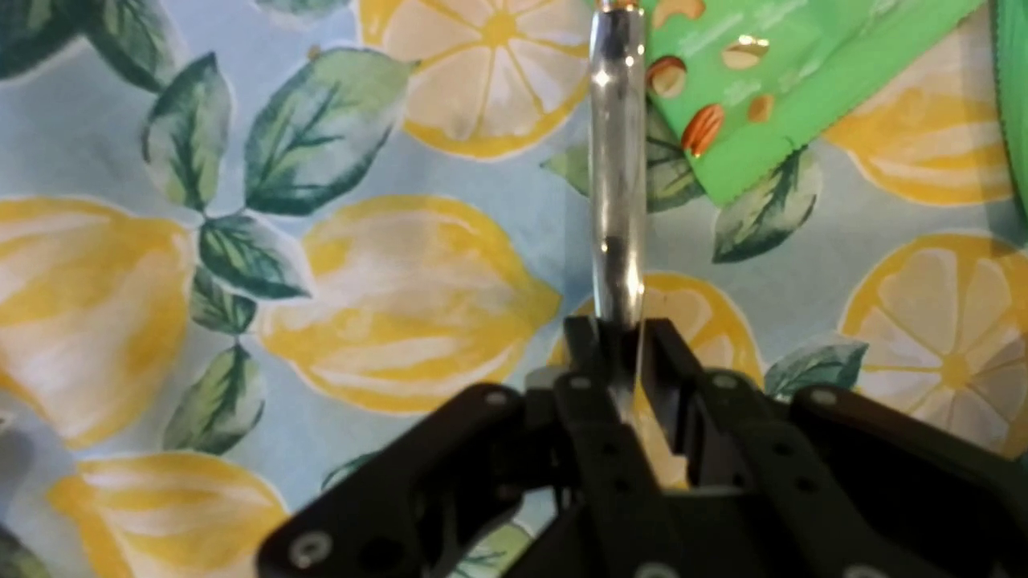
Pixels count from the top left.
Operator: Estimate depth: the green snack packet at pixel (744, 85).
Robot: 16.4cm
